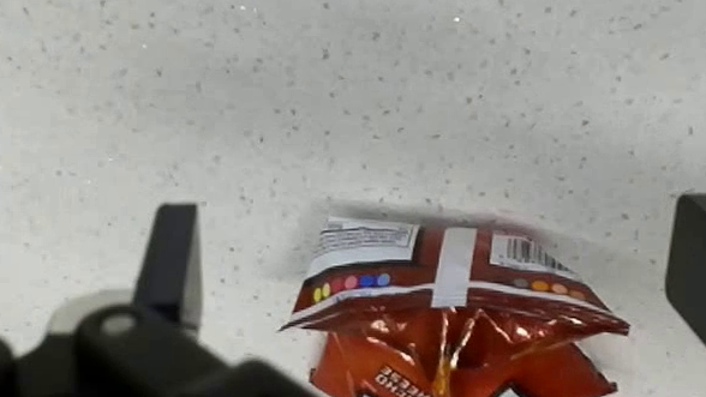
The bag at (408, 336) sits 32.0 cm from the camera.
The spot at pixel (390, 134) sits 35.1 cm from the camera.
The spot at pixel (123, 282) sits 40.1 cm from the camera.
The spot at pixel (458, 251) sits 33.0 cm from the camera.
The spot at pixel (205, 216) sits 37.7 cm from the camera.
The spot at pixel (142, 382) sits 10.0 cm from the camera.
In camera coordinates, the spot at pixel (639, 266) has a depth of 38.7 cm.
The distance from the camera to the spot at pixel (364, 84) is 33.7 cm.
